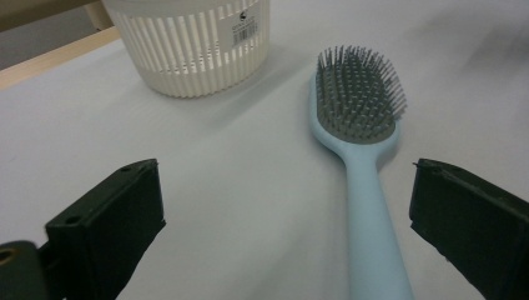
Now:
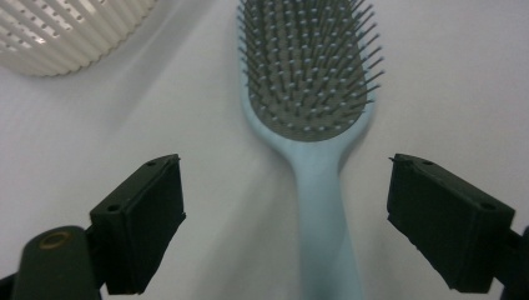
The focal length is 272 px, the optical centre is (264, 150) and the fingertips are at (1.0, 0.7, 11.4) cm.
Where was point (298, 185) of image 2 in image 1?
[347, 174]
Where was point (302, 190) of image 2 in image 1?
[351, 177]
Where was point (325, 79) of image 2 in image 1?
[369, 109]
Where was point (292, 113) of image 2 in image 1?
[346, 125]
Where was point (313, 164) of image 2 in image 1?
[359, 159]
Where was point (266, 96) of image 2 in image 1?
[330, 114]
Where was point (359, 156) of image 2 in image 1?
[390, 168]
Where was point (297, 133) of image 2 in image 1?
[348, 137]
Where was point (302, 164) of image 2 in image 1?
[351, 157]
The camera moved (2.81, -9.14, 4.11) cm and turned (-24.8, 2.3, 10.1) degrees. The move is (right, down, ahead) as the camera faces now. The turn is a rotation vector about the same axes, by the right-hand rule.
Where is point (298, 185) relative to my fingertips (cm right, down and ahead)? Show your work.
In image 1: (347, 174)
Lens distortion: small
Without the rotation = (347, 174) rotated by (24.8, -2.3, -10.1) degrees = (333, 38)
Parallax in y = 38 - 185 = -147 px
Pixels from centre = 38 - 150 = -112 px
Depth = (focal length * move down - pixels from centre * move ahead) / parallax = (272 * (-9.14) - (-112) * 4.11) / (-147) = (-2486.08 - (-460.32)) / (-147) = -2025.76 / (-147) = 13.8 cm
Right of the camera = (x - centre x) * depth / focal length = (298 - 264) * 13.8 / 272 = 1.7 cm
Down from the camera = (y - centre y) * depth / focal length = (185 - 150) * 13.8 / 272 = 1.8 cm
From the fingertips = (right, down, depth) - fingertips = (1.7, 1.8, 13.8) - (1.0, 0.7, 11.4) = (0.7, 1.1, 2.4) cm
If I closed now, would that point be between the fingertips? no
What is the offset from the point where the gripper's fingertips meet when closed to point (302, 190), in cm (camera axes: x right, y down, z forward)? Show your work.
In image 1: (351, 177)
Lens distortion: small
Without the rotation = (351, 177) rotated by (24.8, -2.3, -10.1) degrees = (337, 41)
Parallax in y = 41 - 190 = -149 px
Pixels from centre = 41 - 150 = -109 px
Depth = (focal length * move down - pixels from centre * move ahead) / parallax = (272 * (-9.14) - (-109) * 4.11) / (-149) = (-2486.08 - (-447.99)) / (-149) = -2038.09 / (-149) = 13.7 cm
Right of the camera = (x - centre x) * depth / focal length = (302 - 264) * 13.7 / 272 = 1.9 cm
Down from the camera = (y - centre y) * depth / focal length = (190 - 150) * 13.7 / 272 = 2.0 cm
From the fingertips = (right, down, depth) - fingertips = (1.9, 2.0, 13.7) - (1.0, 0.7, 11.4) = (0.9, 1.3, 2.3) cm
If I closed now, would that point be between the fingertips? no
